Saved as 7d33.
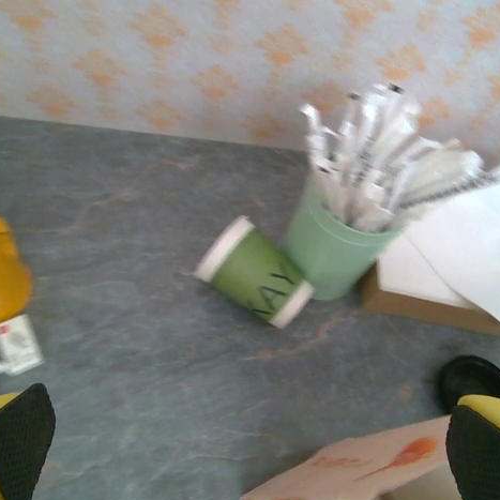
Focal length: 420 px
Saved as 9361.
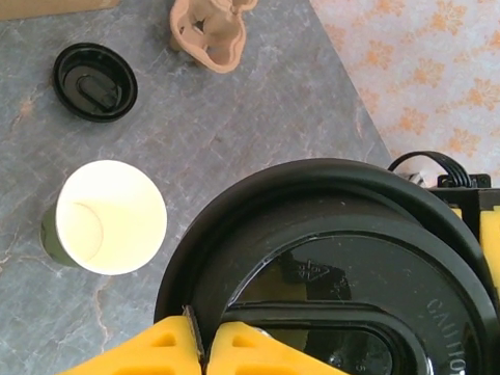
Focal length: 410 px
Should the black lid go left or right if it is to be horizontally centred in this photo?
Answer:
right
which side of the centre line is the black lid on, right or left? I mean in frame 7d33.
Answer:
right
